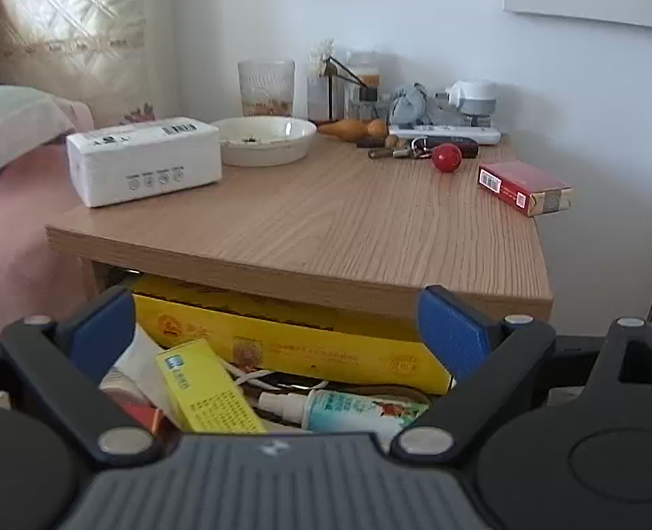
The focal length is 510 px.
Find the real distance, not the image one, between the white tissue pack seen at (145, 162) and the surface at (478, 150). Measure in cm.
I'd say 39.8 cm.

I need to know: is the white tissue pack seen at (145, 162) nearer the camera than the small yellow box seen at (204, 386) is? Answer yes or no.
No.

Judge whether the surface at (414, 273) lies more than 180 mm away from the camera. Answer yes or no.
Yes.

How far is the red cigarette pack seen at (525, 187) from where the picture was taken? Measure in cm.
That's 42.4 cm.

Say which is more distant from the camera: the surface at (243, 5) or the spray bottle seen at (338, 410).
The surface at (243, 5), by depth.

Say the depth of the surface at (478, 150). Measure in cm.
61.0 cm.

